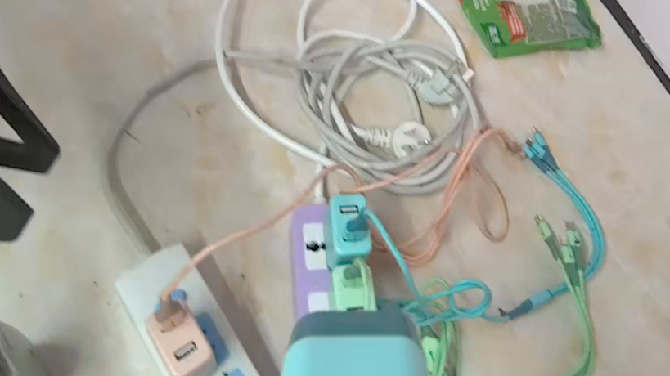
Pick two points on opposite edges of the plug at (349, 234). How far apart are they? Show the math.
Physical size ~ 4.3 cm
Edges: (349, 194), (349, 261)
Size in pixels = 261 - 194 = 67 px
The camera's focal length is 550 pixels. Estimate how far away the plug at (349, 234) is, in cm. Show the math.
Depth = focal length * physical size / size in pixels = 550 * 4.3 / 67 = 35.3 cm
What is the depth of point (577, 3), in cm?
59.8
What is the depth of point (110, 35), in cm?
48.9
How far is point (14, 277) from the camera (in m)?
0.387
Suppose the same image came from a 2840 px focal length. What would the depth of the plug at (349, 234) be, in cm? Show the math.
Depth = focal length * physical size / size in pixels = 2840 * 4.3 / 67 = 182.3 cm
